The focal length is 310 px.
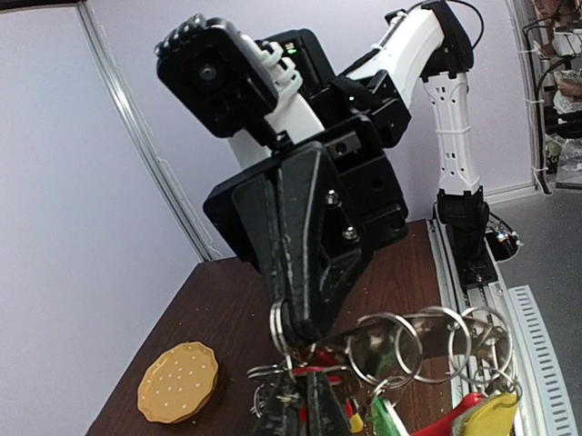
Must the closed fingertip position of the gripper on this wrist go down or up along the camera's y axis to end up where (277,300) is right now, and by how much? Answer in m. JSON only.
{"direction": "up", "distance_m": 0.028}

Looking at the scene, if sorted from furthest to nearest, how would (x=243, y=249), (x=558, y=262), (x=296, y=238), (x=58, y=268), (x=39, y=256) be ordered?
(x=58, y=268), (x=39, y=256), (x=558, y=262), (x=243, y=249), (x=296, y=238)

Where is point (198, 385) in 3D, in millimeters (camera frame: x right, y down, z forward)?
(-189, 296, 499)

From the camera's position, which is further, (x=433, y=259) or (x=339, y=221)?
(x=433, y=259)

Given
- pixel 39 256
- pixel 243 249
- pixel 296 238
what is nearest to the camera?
pixel 296 238

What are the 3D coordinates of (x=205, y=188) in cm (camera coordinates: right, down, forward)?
(-27.8, -11.4, 87.3)

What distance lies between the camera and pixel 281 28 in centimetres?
58.3

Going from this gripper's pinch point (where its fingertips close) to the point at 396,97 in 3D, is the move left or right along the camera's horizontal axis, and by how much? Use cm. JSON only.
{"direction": "right", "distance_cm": 8.8}

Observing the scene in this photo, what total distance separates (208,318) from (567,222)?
2.736ft

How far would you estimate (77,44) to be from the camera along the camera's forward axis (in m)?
0.615

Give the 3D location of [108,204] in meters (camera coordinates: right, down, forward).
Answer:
(-0.500, -0.058, 0.693)

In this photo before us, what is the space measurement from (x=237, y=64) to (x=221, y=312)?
660 mm

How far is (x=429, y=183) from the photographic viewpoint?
0.684 meters

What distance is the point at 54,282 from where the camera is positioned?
1.683 ft

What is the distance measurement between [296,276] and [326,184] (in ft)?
0.150

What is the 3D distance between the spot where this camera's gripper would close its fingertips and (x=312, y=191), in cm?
7.1

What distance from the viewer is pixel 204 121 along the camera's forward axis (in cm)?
12.5

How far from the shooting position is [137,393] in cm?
53.1

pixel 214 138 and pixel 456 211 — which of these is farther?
pixel 214 138

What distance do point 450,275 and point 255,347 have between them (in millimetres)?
391

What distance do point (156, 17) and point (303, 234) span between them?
2.731 ft

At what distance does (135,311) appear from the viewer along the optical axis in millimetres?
700

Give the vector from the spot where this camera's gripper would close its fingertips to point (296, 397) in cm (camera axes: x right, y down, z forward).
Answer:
(-0.2, -0.5, -1.8)

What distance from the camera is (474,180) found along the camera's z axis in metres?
0.437

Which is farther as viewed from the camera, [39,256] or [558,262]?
[39,256]

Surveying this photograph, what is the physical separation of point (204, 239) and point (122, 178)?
1.115 ft

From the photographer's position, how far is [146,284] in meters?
0.757
